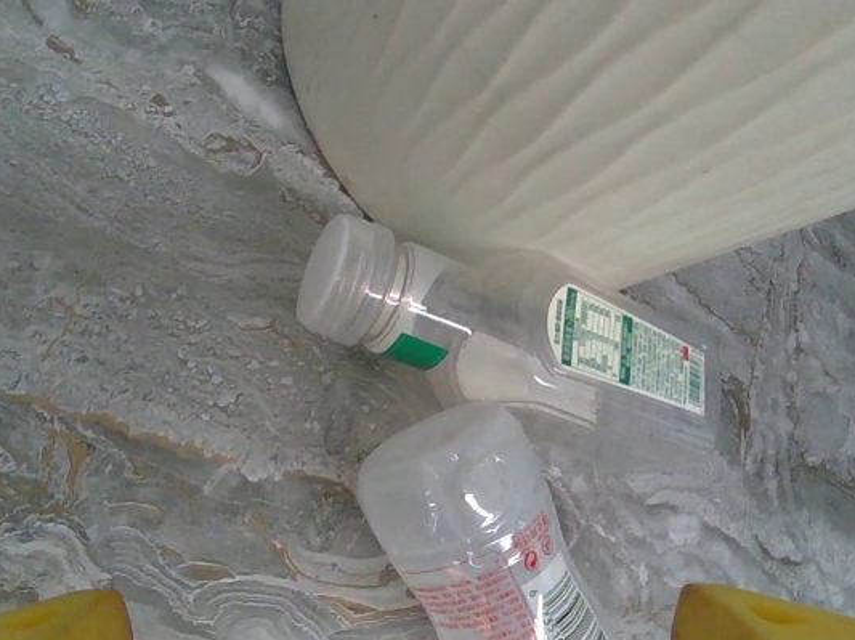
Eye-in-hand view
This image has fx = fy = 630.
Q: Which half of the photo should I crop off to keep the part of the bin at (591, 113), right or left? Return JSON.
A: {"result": "left"}
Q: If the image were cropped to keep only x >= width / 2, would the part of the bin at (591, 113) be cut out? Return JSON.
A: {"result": "no"}
